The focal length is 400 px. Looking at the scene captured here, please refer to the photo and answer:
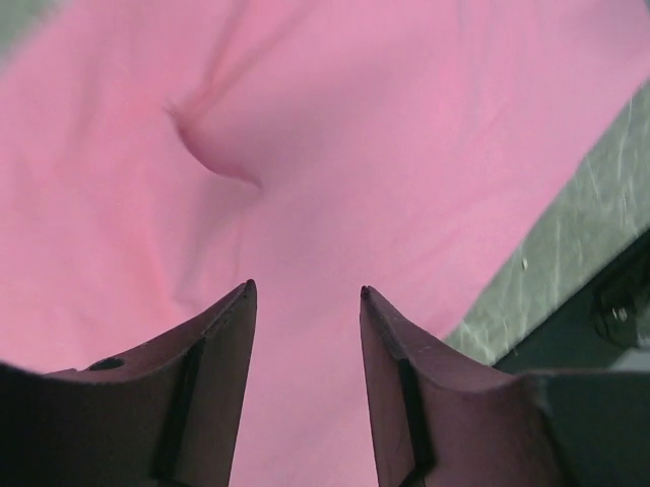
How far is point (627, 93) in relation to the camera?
39.5cm

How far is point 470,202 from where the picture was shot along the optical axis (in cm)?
34.3

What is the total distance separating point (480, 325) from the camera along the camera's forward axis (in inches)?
14.95

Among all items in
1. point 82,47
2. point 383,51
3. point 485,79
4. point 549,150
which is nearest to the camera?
point 82,47

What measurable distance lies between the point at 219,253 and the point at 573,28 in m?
0.36

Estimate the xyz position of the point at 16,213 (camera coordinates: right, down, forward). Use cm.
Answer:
(-17.1, -1.8, 21.8)

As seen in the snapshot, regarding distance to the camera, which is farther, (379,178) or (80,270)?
(379,178)

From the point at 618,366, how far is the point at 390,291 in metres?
0.35

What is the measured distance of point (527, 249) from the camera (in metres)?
0.38

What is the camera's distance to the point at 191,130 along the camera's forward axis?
246 mm

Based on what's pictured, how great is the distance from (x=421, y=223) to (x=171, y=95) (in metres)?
0.21

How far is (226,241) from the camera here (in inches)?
10.55

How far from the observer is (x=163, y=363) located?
0.07 m

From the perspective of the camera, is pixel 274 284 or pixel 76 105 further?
pixel 274 284

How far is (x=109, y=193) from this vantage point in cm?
23.3

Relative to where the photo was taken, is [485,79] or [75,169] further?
[485,79]

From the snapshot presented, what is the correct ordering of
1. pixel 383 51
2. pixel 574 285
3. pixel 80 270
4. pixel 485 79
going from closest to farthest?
pixel 80 270 < pixel 383 51 < pixel 485 79 < pixel 574 285

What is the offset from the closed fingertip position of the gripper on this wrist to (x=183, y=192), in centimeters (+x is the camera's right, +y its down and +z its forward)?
(-8.3, -5.2, 10.2)

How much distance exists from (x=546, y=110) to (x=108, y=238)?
37.3cm

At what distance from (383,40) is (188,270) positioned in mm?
212

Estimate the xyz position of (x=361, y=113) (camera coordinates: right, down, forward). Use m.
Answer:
(0.027, -0.097, 0.288)

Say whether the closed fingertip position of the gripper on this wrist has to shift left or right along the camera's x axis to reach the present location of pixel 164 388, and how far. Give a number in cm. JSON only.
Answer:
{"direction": "left", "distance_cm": 2.1}

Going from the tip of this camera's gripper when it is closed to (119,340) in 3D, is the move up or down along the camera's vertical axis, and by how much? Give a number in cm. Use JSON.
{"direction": "down", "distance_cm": 4.2}

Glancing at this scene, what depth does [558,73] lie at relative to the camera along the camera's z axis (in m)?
0.35

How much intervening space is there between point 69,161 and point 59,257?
0.06m

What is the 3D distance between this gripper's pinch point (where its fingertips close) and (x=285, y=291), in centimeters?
14.6

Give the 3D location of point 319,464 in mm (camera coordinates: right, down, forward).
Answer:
(-4, 185, 334)
